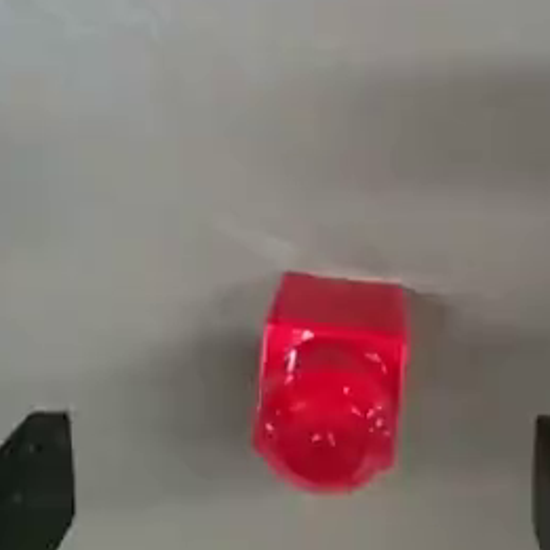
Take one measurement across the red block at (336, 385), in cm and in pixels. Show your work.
Real size ≈ 2.9 cm
Edges: (258, 377), (400, 392)
Apparent size = √((400 − 258)² + (392 − 377)²) = 143 px
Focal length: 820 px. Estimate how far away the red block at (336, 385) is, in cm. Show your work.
Depth = focal length × real size / apparent size = 820 × 2.9 / 143 = 16.6 cm
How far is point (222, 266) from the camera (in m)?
0.203
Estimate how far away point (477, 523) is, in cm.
21.2
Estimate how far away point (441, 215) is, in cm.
20.0
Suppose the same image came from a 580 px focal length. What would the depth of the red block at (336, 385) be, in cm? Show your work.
Depth = focal length × real size / apparent size = 580 × 2.9 / 143 = 11.8 cm
